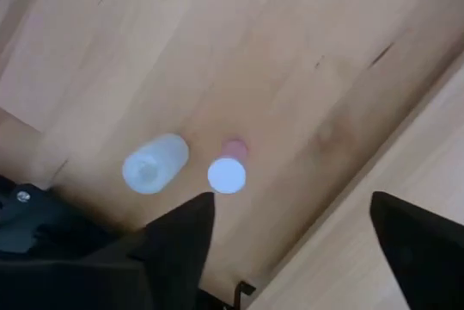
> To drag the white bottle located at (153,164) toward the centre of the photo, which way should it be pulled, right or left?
right
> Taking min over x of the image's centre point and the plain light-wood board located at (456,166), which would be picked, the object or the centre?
the centre
